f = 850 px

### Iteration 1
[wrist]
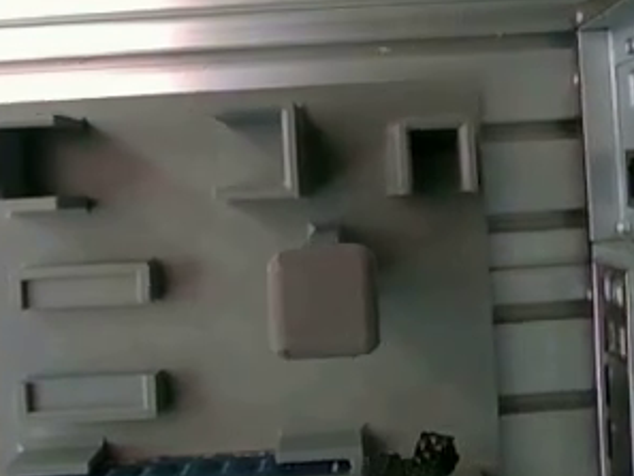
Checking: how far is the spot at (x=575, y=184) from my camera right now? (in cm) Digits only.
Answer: 36.9

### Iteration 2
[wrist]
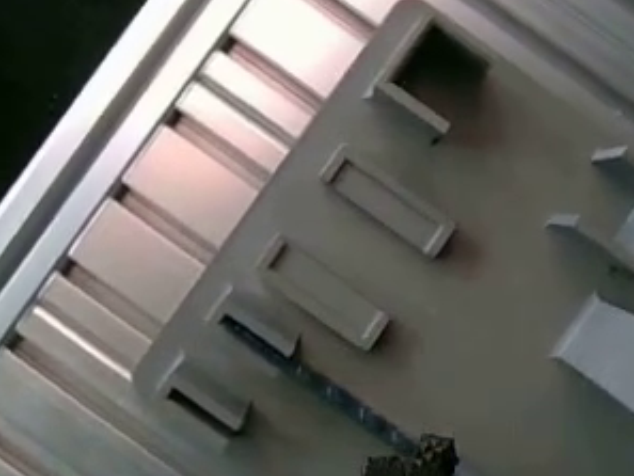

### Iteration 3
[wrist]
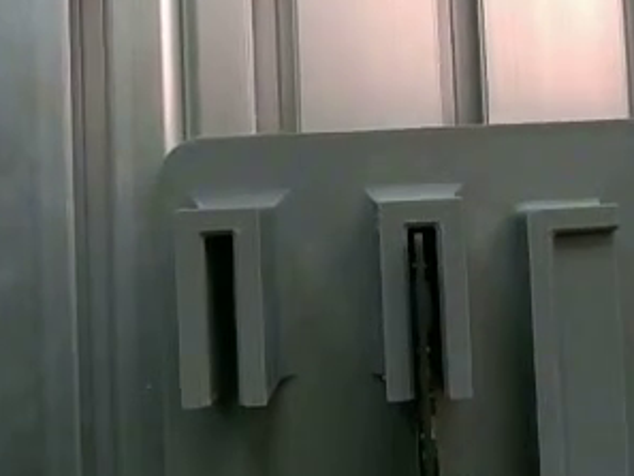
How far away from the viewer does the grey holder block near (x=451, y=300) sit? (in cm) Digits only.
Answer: 15.3
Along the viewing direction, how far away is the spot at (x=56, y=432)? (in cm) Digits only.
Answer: 18.3
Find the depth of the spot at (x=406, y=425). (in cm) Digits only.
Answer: 17.3
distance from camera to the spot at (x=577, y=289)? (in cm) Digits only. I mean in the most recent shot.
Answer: 16.3

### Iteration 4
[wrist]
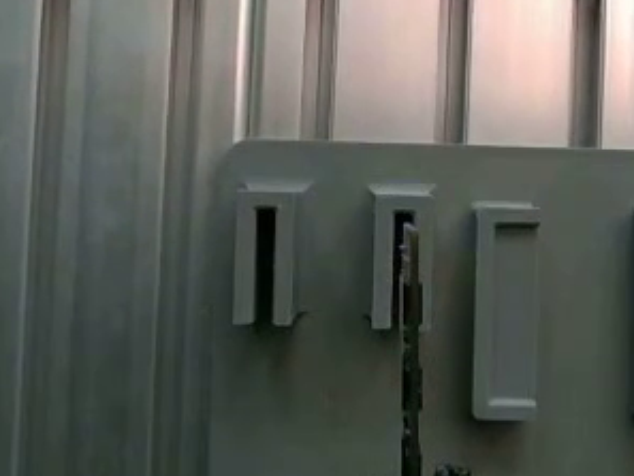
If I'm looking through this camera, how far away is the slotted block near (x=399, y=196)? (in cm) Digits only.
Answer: 22.9
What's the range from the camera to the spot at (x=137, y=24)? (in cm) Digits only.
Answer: 25.1
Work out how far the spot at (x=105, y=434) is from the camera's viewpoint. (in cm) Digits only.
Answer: 25.7

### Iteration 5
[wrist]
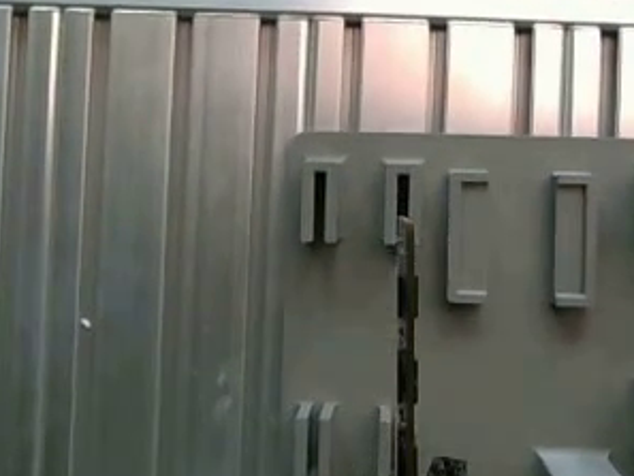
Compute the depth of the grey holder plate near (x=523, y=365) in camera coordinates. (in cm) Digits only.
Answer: 38.6
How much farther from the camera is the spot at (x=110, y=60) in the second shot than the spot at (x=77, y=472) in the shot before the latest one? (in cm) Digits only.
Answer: 10.9
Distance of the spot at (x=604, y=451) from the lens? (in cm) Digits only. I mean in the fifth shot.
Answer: 38.5

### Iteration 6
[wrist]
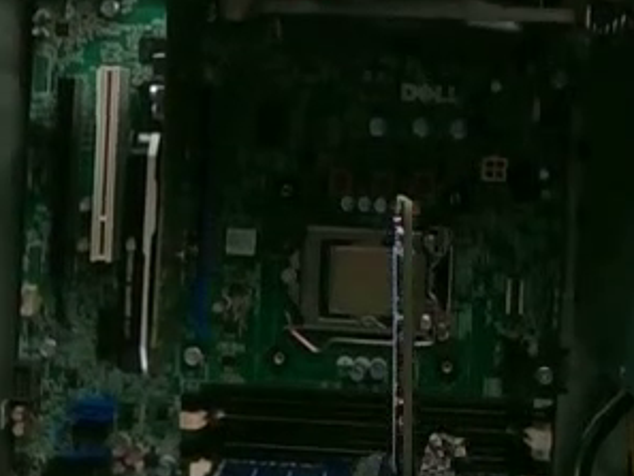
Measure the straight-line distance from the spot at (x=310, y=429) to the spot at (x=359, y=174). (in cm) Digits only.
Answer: 11.5
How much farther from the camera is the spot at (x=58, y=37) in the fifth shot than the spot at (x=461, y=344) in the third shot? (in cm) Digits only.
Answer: 24.8
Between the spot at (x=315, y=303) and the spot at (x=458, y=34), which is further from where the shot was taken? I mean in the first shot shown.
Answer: spot at (x=458, y=34)
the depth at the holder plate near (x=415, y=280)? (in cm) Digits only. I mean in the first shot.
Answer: 36.8
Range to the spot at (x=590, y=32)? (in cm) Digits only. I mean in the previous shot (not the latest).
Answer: 38.1
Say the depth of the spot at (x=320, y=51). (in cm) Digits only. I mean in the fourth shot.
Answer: 25.1
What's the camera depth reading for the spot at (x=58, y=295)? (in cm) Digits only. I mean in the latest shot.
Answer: 38.9
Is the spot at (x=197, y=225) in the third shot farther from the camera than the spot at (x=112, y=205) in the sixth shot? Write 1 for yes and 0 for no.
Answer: 0
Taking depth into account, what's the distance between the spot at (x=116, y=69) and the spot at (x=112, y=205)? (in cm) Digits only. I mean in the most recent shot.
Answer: 5.9
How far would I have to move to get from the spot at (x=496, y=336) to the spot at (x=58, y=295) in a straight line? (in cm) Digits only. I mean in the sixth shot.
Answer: 19.7
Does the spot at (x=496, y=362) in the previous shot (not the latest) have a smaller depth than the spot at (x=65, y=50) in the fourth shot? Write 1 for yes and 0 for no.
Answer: 0
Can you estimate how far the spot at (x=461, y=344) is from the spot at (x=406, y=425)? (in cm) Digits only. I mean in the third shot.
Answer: 2.8
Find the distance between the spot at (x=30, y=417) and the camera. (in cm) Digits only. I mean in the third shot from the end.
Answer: 25.8
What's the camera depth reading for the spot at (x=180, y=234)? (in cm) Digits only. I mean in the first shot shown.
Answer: 36.8
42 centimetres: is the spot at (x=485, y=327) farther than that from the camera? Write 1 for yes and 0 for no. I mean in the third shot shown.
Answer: 0
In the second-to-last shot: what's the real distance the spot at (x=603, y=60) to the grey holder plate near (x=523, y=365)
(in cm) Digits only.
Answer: 14.6
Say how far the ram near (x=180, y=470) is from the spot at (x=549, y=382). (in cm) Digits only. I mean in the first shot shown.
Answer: 16.2
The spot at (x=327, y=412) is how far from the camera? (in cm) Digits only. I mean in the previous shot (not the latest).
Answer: 38.0
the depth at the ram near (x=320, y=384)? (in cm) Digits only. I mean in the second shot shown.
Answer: 36.3
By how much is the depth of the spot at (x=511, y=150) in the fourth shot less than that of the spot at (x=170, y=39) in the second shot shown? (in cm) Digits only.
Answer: 12.9
